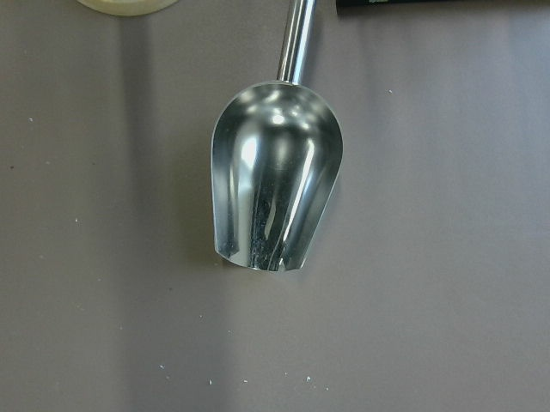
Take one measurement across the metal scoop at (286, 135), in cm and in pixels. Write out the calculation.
Real size ~ 9.3 cm
Opposite edges: (212, 135), (341, 135)
Size in pixels = 341 - 212 = 129 px
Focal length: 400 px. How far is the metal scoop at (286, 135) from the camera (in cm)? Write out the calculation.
Distance from the camera = focal length * real size / size in pixels = 400 * 9.3 / 129 = 28.8 cm
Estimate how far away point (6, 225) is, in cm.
33.2
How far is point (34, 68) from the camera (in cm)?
33.3
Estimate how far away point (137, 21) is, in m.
0.33
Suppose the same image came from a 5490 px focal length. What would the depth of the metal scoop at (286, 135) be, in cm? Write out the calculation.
Distance from the camera = focal length * real size / size in pixels = 5490 * 9.3 / 129 = 395.8 cm
